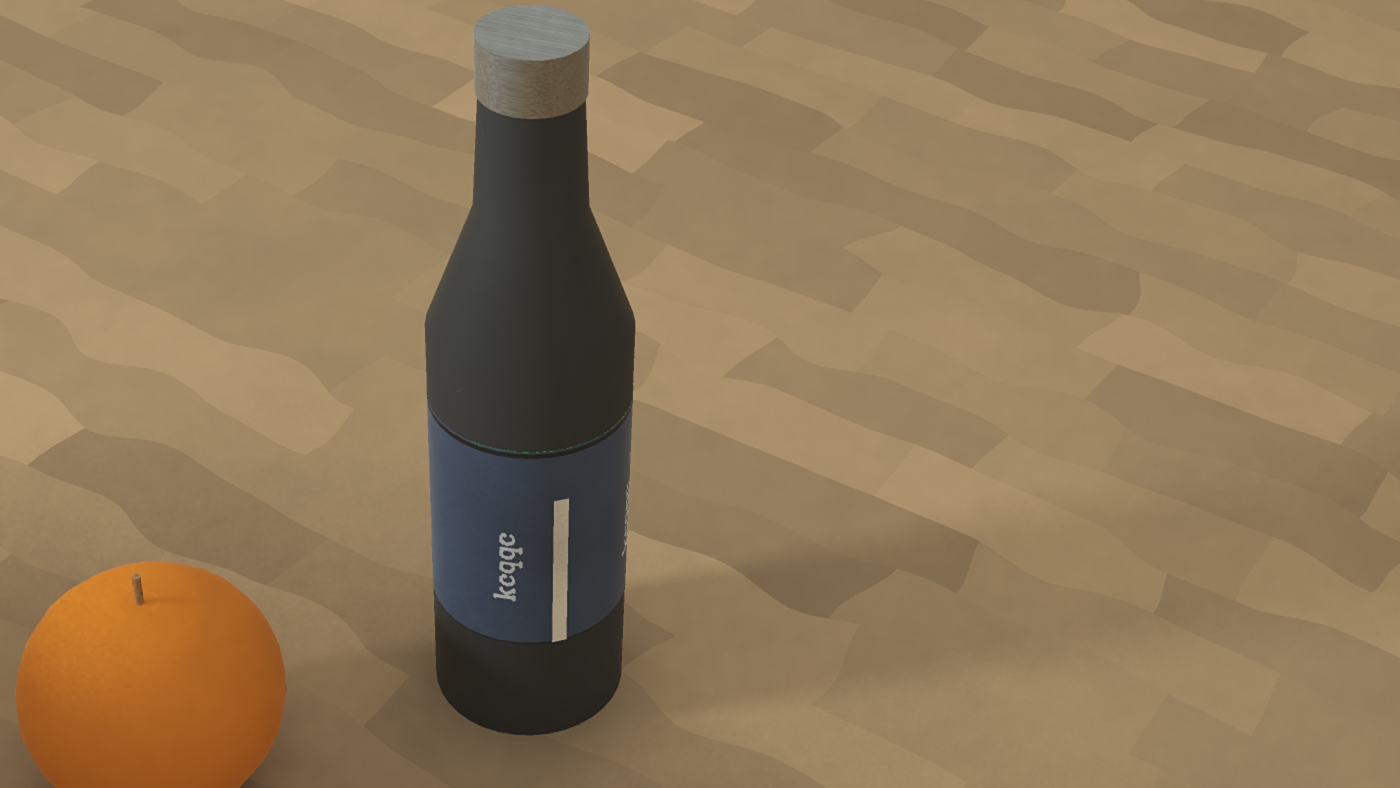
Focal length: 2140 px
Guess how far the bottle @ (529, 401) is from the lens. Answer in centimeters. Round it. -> Roughly 59 centimeters.
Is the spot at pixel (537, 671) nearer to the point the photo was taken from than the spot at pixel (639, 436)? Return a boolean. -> true
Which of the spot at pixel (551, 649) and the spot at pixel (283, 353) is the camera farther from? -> The spot at pixel (283, 353) is further.
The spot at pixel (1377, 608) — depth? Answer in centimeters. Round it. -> Approximately 74 centimeters.
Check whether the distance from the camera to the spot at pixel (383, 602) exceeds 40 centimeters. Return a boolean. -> true
